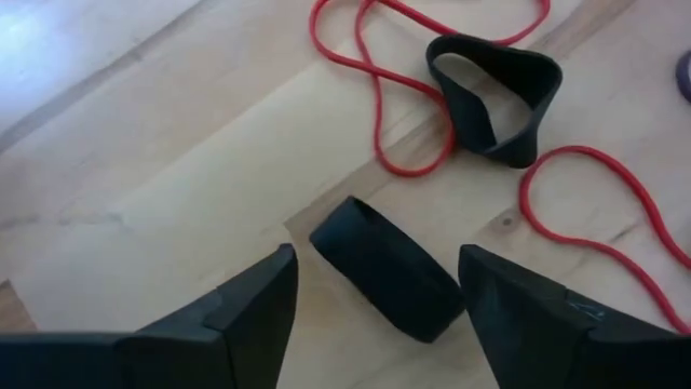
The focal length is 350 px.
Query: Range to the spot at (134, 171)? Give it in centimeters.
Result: 13.1 centimeters
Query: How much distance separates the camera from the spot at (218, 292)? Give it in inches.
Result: 2.9 inches
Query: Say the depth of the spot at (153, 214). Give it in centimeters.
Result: 12.9 centimeters
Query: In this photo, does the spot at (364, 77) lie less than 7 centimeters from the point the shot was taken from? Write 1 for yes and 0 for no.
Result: 0
